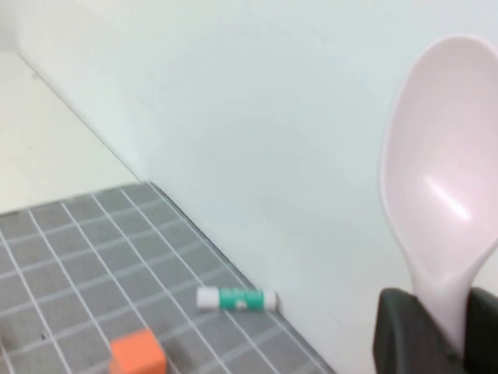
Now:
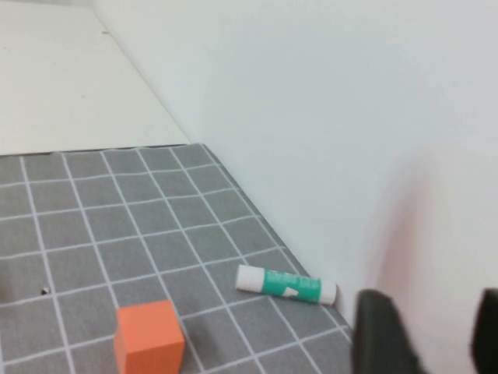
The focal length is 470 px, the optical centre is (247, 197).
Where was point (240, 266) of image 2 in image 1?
[199, 289]
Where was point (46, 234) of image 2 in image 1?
[32, 286]
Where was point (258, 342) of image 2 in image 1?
[222, 350]
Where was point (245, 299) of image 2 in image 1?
[206, 316]
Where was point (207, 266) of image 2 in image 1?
[172, 293]
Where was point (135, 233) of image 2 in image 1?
[106, 273]
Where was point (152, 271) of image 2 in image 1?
[128, 305]
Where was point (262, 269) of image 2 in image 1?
[216, 289]
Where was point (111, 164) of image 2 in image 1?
[73, 213]
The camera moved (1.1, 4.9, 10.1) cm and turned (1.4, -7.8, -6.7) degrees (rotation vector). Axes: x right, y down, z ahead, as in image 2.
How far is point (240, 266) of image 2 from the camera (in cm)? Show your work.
In image 1: (199, 289)
Lens distortion: small
Corrected for the turn = (199, 289) rotated by (-1.4, 7.8, 6.7) degrees = (252, 298)
Disparity in y = 298 − 266 = 32 px
Pixels from centre = 298 − 197 = 101 px
Depth = (focal length × move down − pixels from centre × move ahead) ÷ disparity = (470 × 4.9 − 101 × 10.1) ÷ 32 = (2303 − 1020.1) ÷ 32 = 1282.9 ÷ 32 = 40.1 cm
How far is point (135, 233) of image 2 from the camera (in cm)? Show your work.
In image 1: (106, 273)
Lens distortion: small
Corrected for the turn = (106, 273) rotated by (-1.4, 7.8, 6.7) degrees = (165, 269)
Disparity in y = 269 − 233 = 36 px
Pixels from centre = 269 − 197 = 72 px
Depth = (focal length × move down − pixels from centre × move ahead) ÷ disparity = (470 × 4.9 − 72 × 10.1) ÷ 36 = (2303 − 727.2) ÷ 36 = 1575.8 ÷ 36 = 43.8 cm
